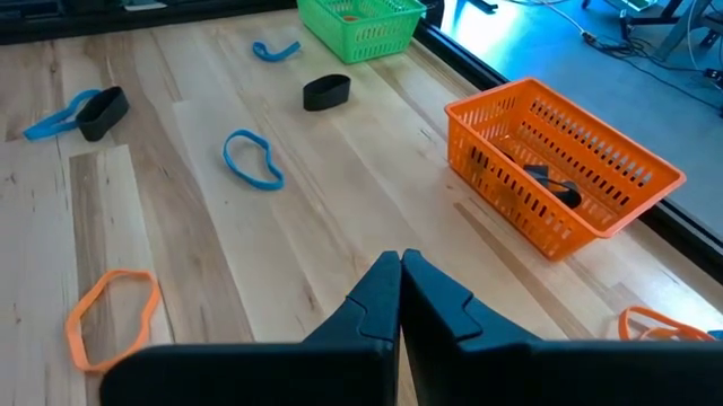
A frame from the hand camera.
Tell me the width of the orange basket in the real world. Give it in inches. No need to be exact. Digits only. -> 6
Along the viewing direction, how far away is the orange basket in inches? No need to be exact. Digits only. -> 13
